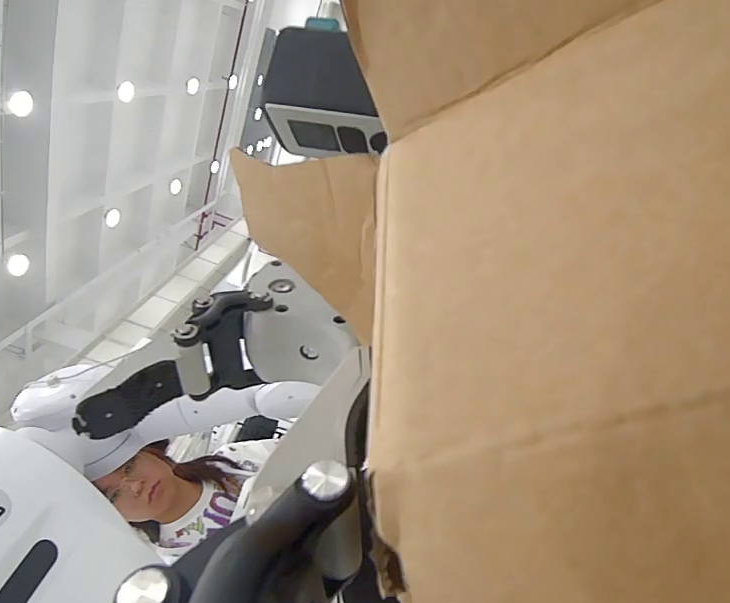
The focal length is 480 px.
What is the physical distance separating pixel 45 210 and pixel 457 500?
5726 mm

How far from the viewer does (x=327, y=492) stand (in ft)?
0.260

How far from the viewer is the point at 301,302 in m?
0.206

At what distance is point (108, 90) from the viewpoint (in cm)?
515.8

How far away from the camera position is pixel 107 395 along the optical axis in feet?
0.579

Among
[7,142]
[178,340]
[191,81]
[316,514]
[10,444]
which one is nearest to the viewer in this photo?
[316,514]

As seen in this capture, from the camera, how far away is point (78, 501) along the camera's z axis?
0.439 metres

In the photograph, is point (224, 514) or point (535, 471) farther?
point (224, 514)

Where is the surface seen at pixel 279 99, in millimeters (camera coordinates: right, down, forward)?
(-27, -65, 159)

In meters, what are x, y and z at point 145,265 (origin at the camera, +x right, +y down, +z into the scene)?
(-2.797, -0.481, 6.389)

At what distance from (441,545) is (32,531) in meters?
0.459

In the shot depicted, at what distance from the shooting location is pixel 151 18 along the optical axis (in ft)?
17.569

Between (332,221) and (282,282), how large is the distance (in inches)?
3.28

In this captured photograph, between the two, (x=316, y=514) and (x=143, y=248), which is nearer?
(x=316, y=514)

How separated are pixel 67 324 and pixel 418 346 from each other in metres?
6.405

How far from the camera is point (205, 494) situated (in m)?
0.988

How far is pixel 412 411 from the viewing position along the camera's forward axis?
0.068m

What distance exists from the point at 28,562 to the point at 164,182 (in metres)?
6.659

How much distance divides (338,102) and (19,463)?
1.509 feet

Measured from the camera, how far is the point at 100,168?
538.4 cm

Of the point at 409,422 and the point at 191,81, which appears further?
the point at 191,81

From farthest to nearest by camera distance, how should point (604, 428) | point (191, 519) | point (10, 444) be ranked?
point (191, 519), point (10, 444), point (604, 428)

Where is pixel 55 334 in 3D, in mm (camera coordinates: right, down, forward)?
(-3383, 344, 5423)
